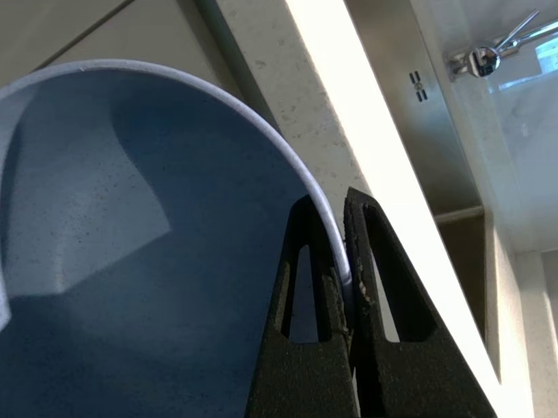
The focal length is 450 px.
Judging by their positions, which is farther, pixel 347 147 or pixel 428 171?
pixel 428 171

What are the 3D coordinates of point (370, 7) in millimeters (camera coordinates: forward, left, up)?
(629, -129, 284)

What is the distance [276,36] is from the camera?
0.177 meters

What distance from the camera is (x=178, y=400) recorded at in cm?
16.4

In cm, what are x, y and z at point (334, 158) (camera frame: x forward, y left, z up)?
(19.5, -2.4, 2.2)

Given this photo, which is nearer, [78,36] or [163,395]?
[163,395]

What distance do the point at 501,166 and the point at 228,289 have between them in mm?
752

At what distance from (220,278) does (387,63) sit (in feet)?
1.890

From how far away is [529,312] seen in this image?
2.179 feet

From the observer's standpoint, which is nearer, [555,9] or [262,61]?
[262,61]

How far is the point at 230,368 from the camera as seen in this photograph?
167 millimetres

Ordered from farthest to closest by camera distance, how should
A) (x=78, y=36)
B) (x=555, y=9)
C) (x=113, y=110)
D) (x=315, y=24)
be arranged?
(x=555, y=9)
(x=78, y=36)
(x=315, y=24)
(x=113, y=110)

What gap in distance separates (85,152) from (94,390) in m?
0.086

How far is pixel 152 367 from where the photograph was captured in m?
0.170

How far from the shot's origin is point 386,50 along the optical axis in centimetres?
65.2

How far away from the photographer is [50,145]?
149 millimetres

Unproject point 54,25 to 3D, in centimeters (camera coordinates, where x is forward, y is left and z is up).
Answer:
(31.0, 15.1, 12.3)

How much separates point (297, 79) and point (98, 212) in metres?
0.094

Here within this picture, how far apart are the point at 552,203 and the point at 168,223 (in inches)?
32.25

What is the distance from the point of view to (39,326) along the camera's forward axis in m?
0.164

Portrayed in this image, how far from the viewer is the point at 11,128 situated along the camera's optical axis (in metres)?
0.137

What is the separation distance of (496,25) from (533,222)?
36.9 cm

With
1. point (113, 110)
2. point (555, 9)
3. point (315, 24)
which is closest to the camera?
point (113, 110)
